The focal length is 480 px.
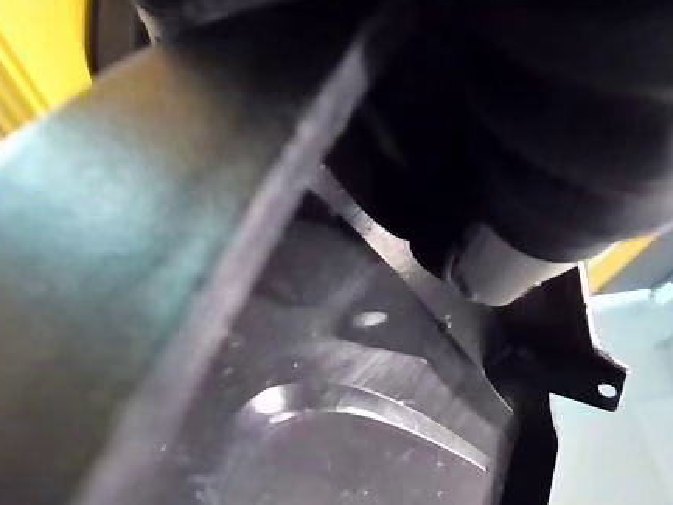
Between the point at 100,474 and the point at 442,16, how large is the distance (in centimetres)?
6.3

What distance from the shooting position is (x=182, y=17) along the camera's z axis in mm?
73

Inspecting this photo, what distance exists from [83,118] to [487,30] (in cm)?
4.9

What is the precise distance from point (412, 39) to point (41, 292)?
0.179 ft

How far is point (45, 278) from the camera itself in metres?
0.05

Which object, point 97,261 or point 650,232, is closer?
point 97,261

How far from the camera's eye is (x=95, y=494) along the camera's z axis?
0.135ft

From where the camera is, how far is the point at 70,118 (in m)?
0.06

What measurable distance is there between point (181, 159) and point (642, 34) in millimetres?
49

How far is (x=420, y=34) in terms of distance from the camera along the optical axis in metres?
0.07

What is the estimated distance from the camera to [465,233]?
8.7 centimetres

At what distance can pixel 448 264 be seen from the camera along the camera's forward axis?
0.10m

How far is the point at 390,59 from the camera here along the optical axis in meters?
0.07

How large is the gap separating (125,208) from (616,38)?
53 millimetres

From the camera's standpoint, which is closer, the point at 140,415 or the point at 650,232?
the point at 140,415

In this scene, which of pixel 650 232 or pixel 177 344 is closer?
pixel 177 344

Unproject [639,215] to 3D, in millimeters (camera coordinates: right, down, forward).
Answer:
(41, -5, 67)

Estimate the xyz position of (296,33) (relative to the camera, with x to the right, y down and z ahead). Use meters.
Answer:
(-0.005, -0.026, 0.061)

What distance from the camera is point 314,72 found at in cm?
5.6

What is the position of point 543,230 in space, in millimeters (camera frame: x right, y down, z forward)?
(32, -3, 75)

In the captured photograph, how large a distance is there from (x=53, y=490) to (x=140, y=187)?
0.03 metres
